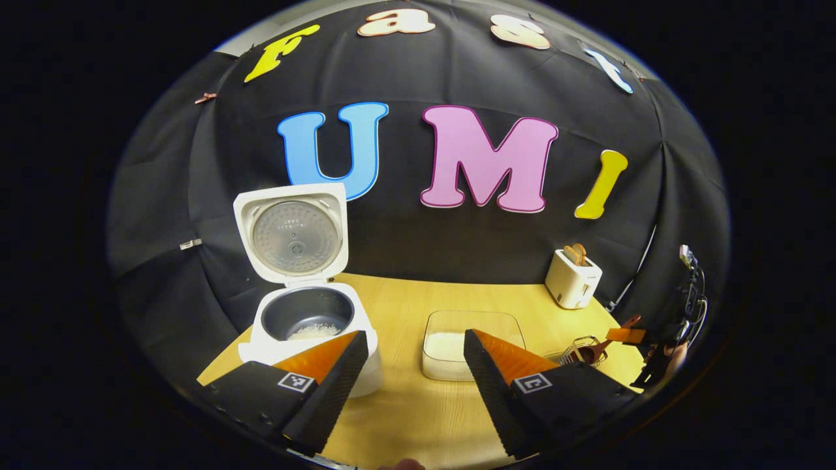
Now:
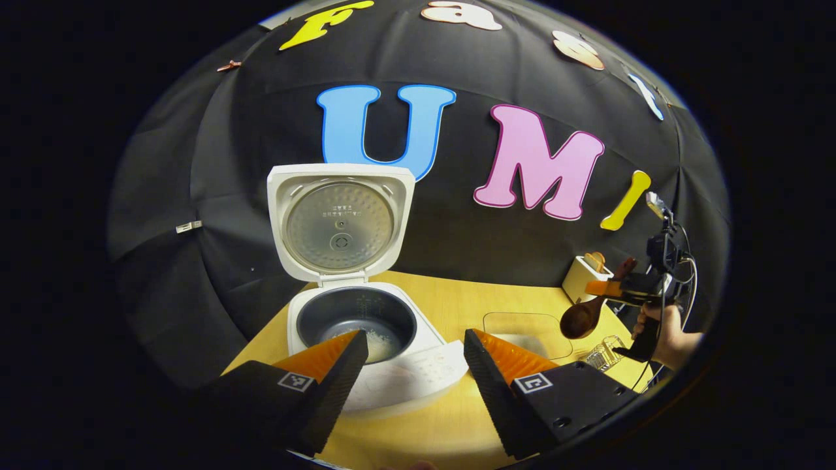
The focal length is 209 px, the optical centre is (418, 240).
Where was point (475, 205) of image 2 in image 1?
[424, 207]
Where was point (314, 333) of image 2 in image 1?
[280, 328]
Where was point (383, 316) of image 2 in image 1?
[341, 314]
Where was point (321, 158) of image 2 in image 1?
[287, 179]
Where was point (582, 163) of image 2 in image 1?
[533, 151]
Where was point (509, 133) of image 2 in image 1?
[444, 133]
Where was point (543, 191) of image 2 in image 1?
[492, 186]
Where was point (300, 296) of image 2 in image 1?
[267, 297]
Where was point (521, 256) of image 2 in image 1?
[487, 254]
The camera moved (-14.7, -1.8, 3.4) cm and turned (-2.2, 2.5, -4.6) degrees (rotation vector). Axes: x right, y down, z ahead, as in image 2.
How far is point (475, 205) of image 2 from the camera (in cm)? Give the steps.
In image 1: (424, 207)
Lens distortion: small
With the camera's turn undone = (424, 207) rotated by (2.2, -2.5, 4.6) degrees = (418, 199)
Parallax in x = 418 − 475 = -57 px
Pixels from centre = 418 − 418 = 0 px
Depth = (focal length × move right − pixels from centre × move ahead) ÷ parallax = (209 × (-14.7) − 0 × 3.4) ÷ (-57) = (-3072.3 − 0) ÷ (-57) = -3072.3 ÷ (-57) = 53.9 cm
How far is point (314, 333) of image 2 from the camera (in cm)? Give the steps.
In image 1: (280, 328)
Lens distortion: too large to triangulate
Depth by eye ≈ 32.7 cm
